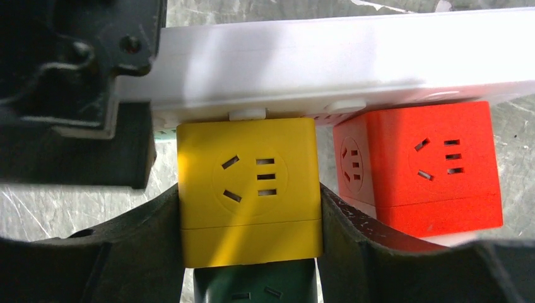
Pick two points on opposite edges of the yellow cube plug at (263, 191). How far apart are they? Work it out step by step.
Physical span: about 5.7 cm
Edges: (179, 196), (318, 188)
Span in the image = sqrt((318 - 179)^2 + (196 - 188)^2) = 139 px
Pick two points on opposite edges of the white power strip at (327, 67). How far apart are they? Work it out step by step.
Physical span: about 3.6 cm
Edges: (324, 19), (331, 113)
Span in the image = sqrt((331 - 324)^2 + (113 - 19)^2) = 94 px
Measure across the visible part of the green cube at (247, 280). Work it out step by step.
Physical span: about 5.3 cm
Edges: (193, 280), (316, 280)
Span in the image = 316 - 193 = 123 px
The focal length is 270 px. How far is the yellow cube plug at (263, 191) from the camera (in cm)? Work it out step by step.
Distance from the camera = focal length * physical span / span in the image = 270 * 5.7 / 139 = 11.1 cm
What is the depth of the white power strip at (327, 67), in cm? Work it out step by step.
Distance from the camera = focal length * physical span / span in the image = 270 * 3.6 / 94 = 10.3 cm
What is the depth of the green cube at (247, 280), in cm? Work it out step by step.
Distance from the camera = focal length * physical span / span in the image = 270 * 5.3 / 123 = 11.6 cm
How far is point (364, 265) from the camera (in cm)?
6.6
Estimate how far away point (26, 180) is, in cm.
6.1
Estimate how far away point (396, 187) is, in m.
0.12
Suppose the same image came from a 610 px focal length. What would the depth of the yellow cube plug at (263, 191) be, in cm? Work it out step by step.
Distance from the camera = focal length * physical span / span in the image = 610 * 5.7 / 139 = 25.0 cm
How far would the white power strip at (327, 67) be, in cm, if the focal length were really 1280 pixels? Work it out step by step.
Distance from the camera = focal length * physical span / span in the image = 1280 * 3.6 / 94 = 49.0 cm
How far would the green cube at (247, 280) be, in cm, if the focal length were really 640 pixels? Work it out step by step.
Distance from the camera = focal length * physical span / span in the image = 640 * 5.3 / 123 = 27.6 cm
